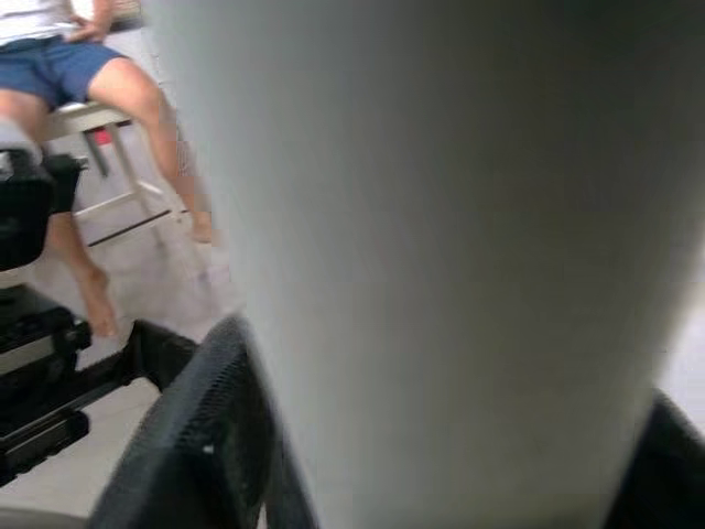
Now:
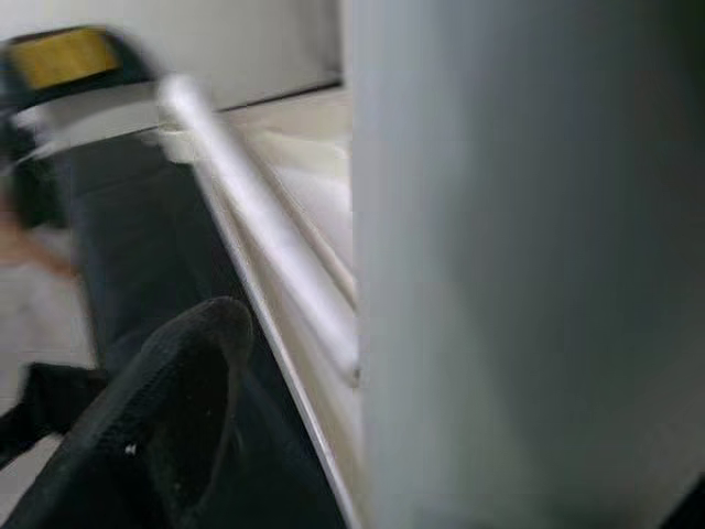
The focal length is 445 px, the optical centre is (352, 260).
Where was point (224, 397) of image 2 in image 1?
on the gripper
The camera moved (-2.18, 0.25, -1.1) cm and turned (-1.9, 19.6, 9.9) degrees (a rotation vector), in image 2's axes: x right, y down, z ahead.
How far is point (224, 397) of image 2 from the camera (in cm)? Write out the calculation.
In image 1: it moves with the camera, so can't triangulate
Depth by eye ≈ 7.9 cm
